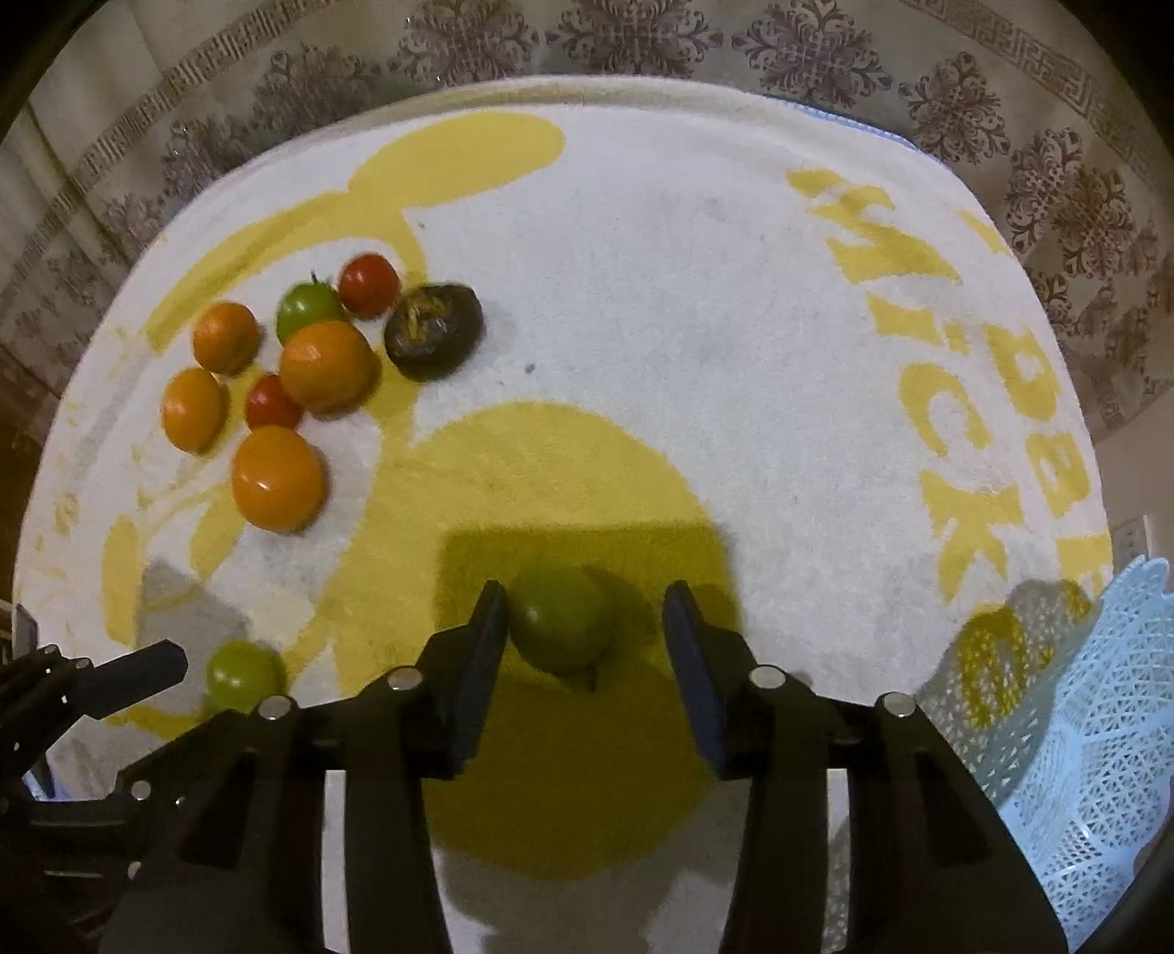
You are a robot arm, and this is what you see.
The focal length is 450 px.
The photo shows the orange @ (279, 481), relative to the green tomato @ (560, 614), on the left.
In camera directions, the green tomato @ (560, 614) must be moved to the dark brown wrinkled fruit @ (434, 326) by 4.7 cm left, 8.9 cm up and 3.7 cm forward.
